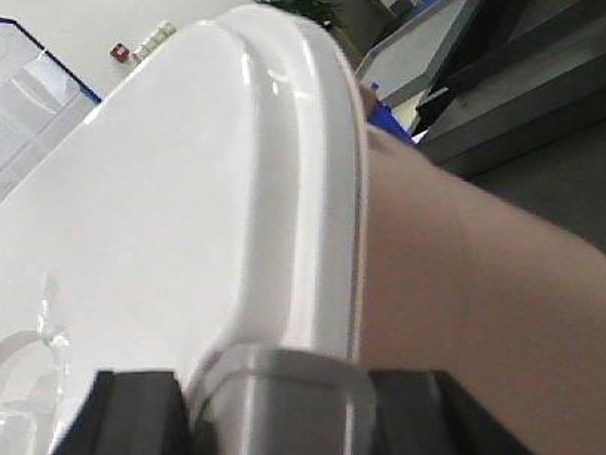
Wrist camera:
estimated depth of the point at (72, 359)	6.8 inches
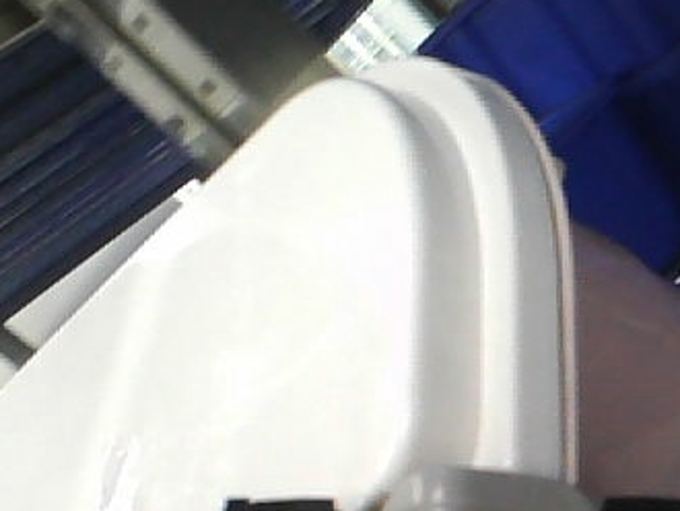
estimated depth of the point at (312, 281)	6.5 inches
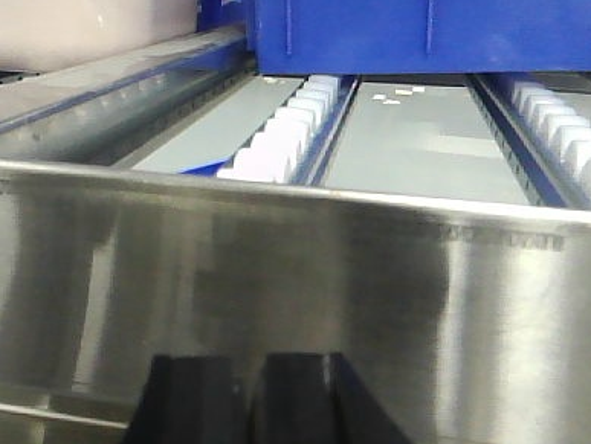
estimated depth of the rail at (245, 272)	7.3 inches
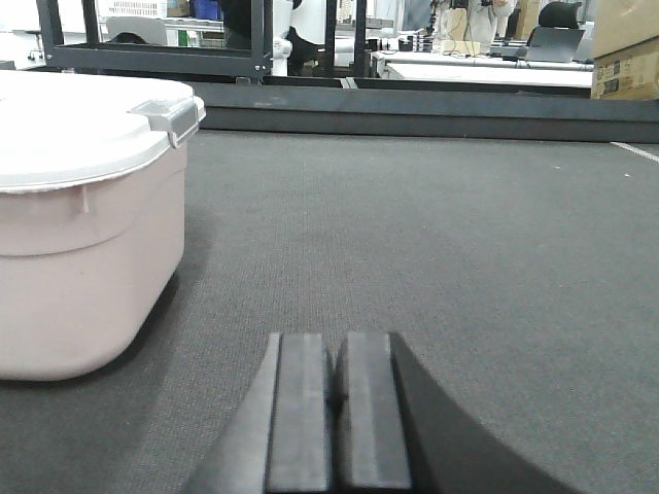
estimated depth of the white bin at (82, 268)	10.8 inches
